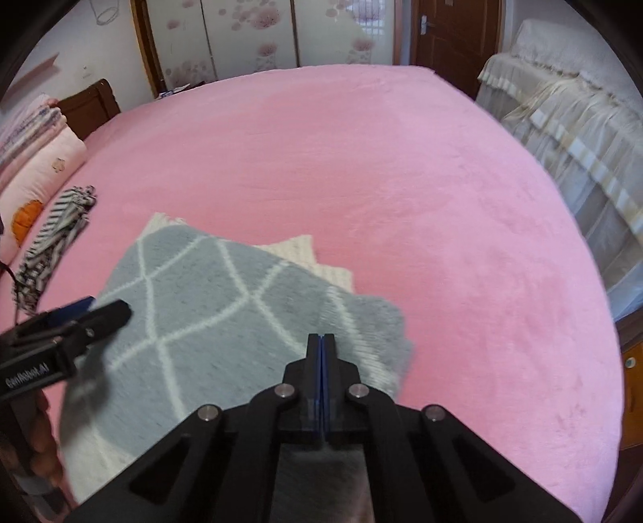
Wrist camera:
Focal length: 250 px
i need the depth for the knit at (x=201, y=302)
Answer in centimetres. 13.4 cm
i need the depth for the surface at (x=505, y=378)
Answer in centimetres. 13.1 cm
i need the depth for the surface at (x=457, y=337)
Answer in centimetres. 15.4 cm
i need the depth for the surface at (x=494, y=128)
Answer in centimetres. 35.7 cm
